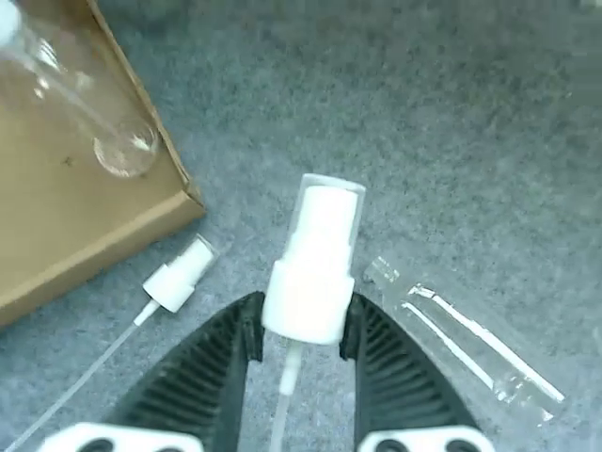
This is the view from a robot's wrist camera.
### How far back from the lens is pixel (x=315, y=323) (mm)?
110 mm

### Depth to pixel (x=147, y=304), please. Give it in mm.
246 mm

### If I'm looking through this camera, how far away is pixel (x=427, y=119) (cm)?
26.2 cm

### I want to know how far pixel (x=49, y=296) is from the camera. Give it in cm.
23.4 cm

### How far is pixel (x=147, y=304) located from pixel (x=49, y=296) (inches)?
2.0 in

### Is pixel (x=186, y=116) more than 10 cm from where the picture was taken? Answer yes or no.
yes

